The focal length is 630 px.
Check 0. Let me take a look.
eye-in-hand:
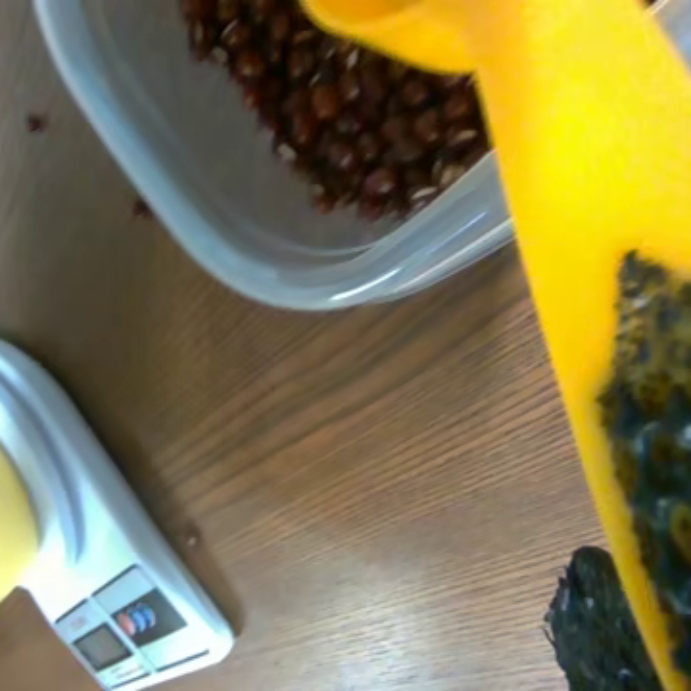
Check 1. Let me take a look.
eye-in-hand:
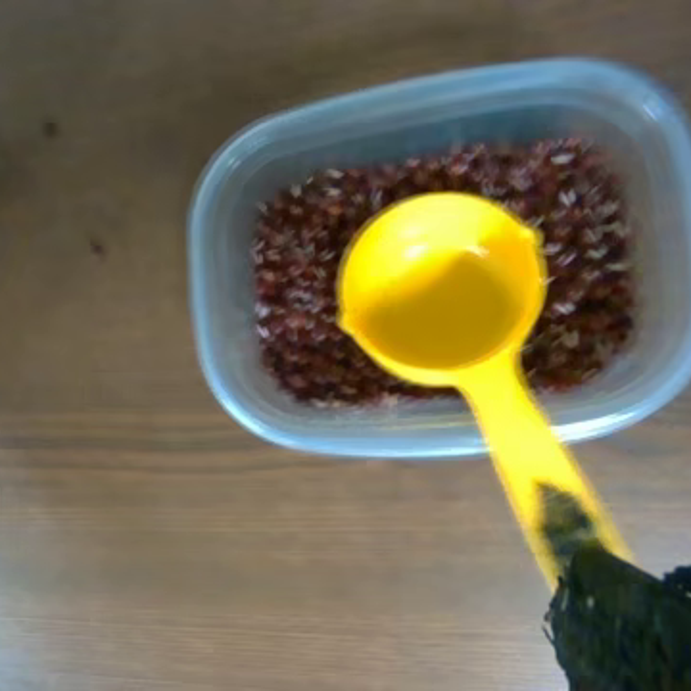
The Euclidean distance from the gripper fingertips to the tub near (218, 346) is 13 cm.
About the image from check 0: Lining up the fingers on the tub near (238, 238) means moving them 1 cm left and 4 cm up.
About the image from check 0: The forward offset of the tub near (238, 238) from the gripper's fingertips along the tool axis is 5 cm.
